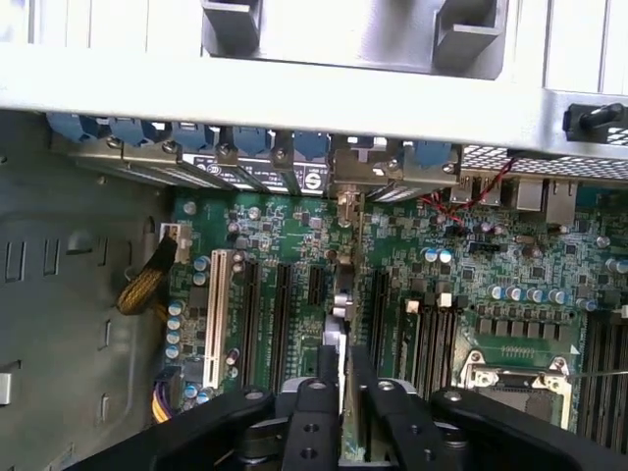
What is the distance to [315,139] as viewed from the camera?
0.421ft

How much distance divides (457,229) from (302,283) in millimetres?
103

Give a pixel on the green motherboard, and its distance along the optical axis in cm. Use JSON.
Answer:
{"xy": [443, 265], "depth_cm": 25.1}

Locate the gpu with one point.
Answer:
(340, 303)

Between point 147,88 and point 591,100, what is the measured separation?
4.52 inches

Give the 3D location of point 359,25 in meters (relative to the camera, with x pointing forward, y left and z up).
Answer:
(0.264, -0.032, 0.148)

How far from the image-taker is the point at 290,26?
26.3cm

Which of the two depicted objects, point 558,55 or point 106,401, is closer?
point 106,401

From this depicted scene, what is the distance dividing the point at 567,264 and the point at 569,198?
0.177 feet

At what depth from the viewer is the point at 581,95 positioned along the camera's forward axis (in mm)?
100

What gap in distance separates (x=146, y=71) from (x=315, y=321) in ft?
0.618

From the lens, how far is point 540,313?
250mm

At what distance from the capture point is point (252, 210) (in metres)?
0.251

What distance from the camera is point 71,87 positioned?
0.097 meters

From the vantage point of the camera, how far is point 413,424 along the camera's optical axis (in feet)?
0.279

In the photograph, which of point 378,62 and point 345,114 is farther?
point 378,62

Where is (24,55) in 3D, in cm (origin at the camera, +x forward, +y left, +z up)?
(9.6, 7.3, 4.6)

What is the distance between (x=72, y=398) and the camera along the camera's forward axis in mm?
169
